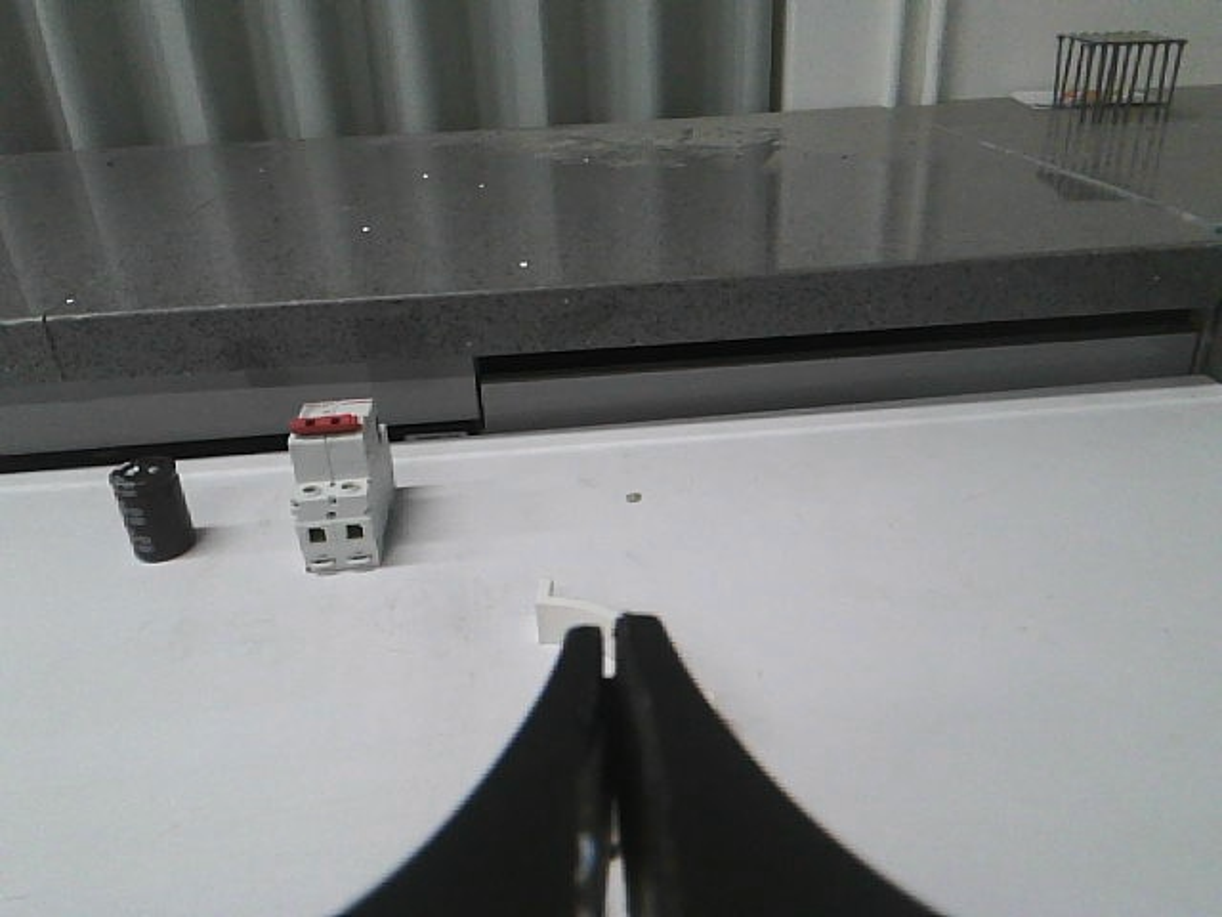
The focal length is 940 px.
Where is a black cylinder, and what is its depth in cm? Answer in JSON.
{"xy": [146, 486], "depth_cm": 46.2}
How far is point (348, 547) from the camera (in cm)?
45.6
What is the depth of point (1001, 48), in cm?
109.1
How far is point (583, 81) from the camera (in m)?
1.045
